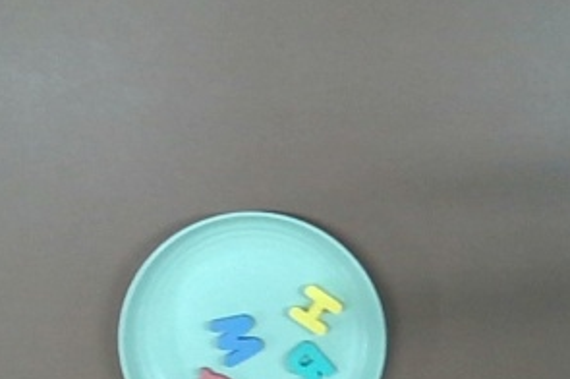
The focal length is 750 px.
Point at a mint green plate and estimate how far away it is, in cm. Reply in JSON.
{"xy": [246, 265], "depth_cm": 57.3}
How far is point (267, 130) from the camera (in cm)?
55.6
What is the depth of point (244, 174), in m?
0.563
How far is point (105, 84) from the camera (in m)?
0.551
